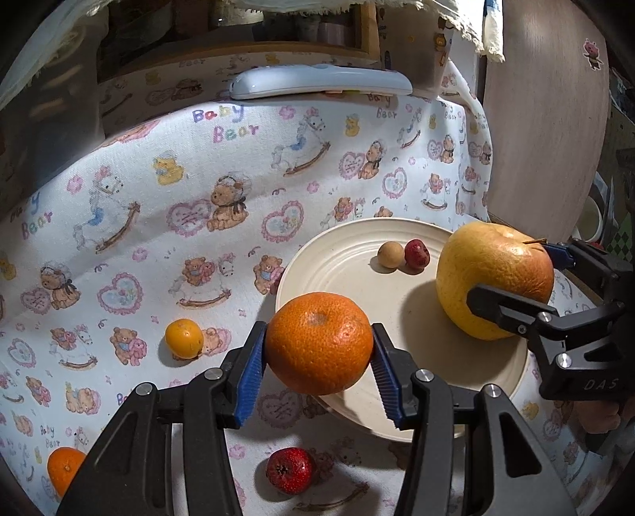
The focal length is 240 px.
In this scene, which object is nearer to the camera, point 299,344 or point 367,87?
point 299,344

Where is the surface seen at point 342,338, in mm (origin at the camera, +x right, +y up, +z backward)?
(10, -29, -93)

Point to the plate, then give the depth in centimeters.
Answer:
(337,258), 20.9 centimeters

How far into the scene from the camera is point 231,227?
0.154m

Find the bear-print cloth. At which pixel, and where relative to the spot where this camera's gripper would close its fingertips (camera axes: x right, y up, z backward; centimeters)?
(198, 178), offset (-6.6, 8.4, 1.0)

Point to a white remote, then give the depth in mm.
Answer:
[321,81], 122 mm

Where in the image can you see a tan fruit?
(389,254)

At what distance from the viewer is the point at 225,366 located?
0.081m

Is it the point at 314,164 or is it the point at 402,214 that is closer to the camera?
the point at 314,164

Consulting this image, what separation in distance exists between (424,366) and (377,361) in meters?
0.069

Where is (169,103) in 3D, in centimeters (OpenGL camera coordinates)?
(-12.3, 13.4, -14.2)

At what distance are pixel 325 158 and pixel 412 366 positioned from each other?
0.487ft

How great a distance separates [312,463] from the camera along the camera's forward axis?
92mm

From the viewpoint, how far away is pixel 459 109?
23.9 cm

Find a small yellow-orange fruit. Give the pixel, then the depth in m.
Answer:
(184,339), 0.140 m

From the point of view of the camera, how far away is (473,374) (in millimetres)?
131

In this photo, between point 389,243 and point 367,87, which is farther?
point 389,243

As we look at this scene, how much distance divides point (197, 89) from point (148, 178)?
0.396ft

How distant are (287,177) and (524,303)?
0.162m

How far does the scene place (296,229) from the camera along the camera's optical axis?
0.191 m

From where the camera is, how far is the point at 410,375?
75mm

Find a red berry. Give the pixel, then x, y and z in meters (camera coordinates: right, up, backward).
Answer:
(291, 470), at (-0.012, -0.099, -0.085)

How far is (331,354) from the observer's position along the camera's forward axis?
0.293 feet
